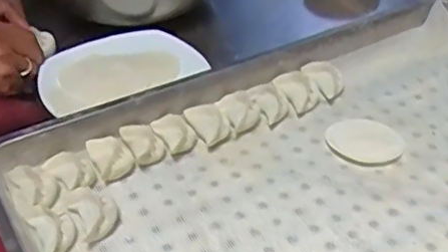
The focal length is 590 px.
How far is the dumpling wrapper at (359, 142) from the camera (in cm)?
61.1
